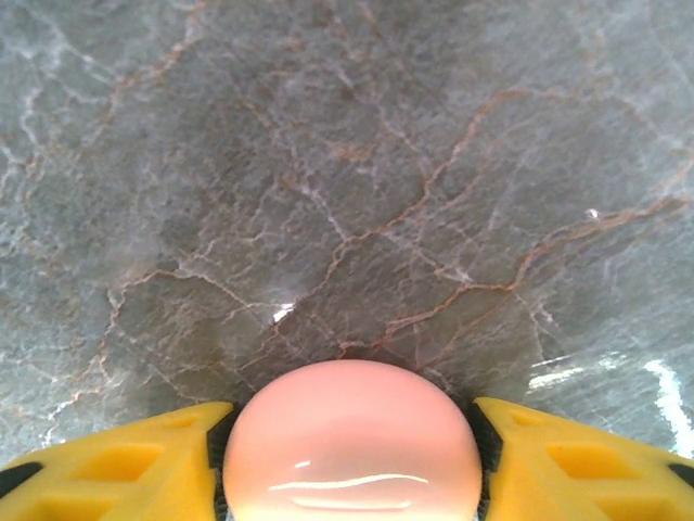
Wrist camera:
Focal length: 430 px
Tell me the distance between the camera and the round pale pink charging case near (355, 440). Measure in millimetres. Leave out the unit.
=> 69
